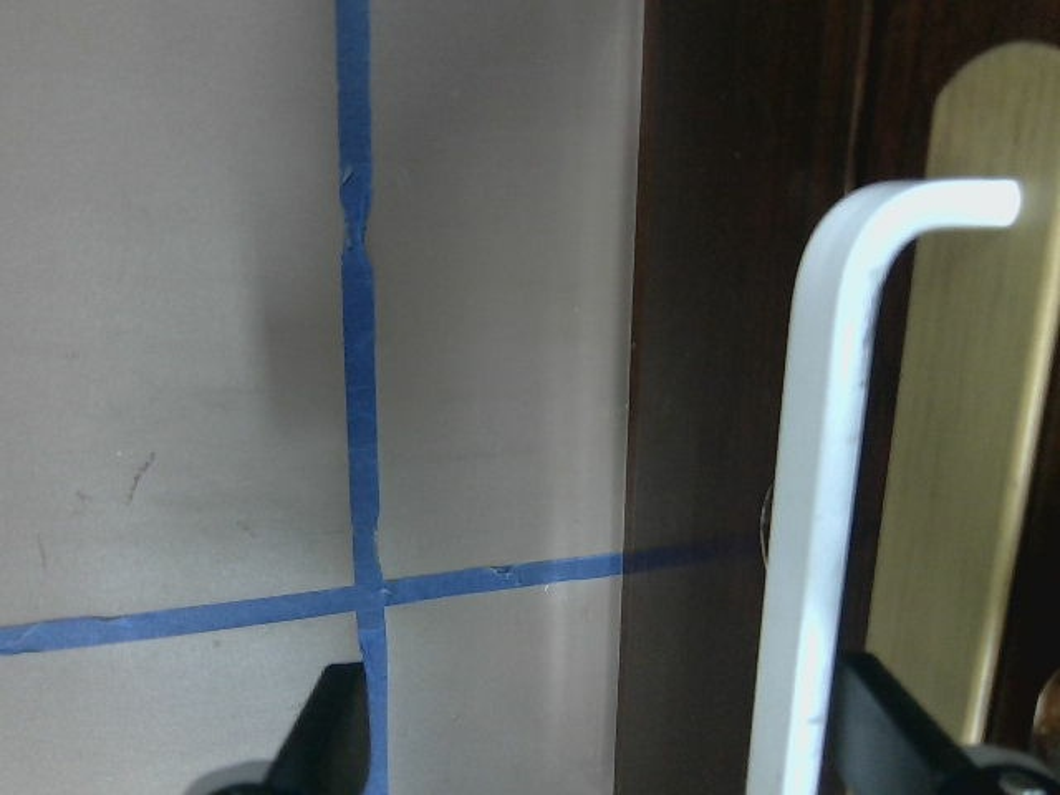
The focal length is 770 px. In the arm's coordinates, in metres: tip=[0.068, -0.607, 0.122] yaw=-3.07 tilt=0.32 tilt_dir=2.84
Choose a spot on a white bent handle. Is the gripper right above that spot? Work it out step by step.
White bent handle: at (812, 497)
Where the gripper would land: (468, 485)
Offset right in the image ≈ 0.031 m
Offset up in the image ≈ 0.044 m
Image right, in the arm's axes = (cos(yaw), sin(yaw)) = (cos(-3.07), sin(-3.07)) = (-0.997, -0.072)
Image up, in the arm's axes = (-sin(yaw), cos(yaw)) = (0.072, -0.997)
Move = offset right × image right + offset up × image up = 0.031 × (-0.997, -0.072) + 0.044 × (0.072, -0.997) = (-0.028, -0.046) m
Target = tip + move = (0.068, -0.607) + (-0.028, -0.046) = (0.040, -0.653) m
Distance to move = √((-0.028)² + (-0.046)²) = 0.054 m
Lined up (within 0.02 m)? 0.054 ≥ 0.02, so no
